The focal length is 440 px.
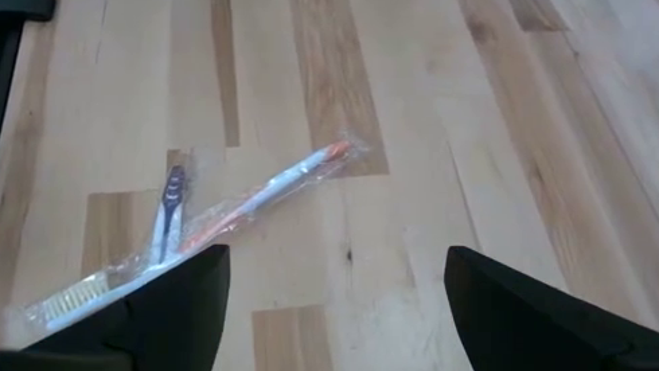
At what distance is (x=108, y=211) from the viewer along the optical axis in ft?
0.765

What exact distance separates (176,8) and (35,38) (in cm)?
9.7

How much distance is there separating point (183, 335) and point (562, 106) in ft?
1.041

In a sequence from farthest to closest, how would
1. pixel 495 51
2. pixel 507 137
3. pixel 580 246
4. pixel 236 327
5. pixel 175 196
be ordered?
1. pixel 495 51
2. pixel 507 137
3. pixel 580 246
4. pixel 175 196
5. pixel 236 327

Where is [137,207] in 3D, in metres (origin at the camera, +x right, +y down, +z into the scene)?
(-0.108, 0.012, 0.237)

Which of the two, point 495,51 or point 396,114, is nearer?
point 396,114

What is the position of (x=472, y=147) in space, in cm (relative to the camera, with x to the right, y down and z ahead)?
(9.2, -2.5, 28.9)

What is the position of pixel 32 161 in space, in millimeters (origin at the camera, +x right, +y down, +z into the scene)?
(-172, -14, 240)

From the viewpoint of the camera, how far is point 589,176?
0.955 ft

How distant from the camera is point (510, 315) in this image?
81 millimetres

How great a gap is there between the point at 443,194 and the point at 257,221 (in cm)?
11.3

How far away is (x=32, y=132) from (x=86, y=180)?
0.050 m

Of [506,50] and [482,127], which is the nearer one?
[482,127]

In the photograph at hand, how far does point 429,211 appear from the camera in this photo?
0.263 metres

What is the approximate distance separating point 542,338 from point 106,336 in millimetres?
67

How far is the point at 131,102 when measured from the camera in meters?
0.268

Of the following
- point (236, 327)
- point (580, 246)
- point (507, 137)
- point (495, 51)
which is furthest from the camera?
point (495, 51)

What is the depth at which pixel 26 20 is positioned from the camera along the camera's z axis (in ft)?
0.939

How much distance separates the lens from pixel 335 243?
0.802 ft

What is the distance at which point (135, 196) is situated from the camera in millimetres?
239

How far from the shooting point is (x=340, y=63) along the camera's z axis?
0.306 m

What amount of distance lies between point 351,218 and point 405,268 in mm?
41
